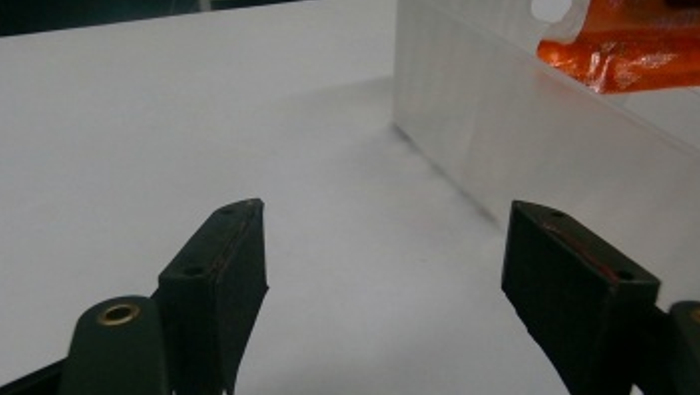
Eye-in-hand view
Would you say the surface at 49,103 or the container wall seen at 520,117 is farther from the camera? The surface at 49,103 sits farther back.
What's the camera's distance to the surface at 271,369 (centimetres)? About 16.9 cm.
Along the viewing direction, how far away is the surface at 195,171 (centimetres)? Approximately 25.2 cm.
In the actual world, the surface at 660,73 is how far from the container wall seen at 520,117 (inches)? 2.7 in
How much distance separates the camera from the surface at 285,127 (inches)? That's 11.4 in.
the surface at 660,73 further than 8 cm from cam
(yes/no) yes
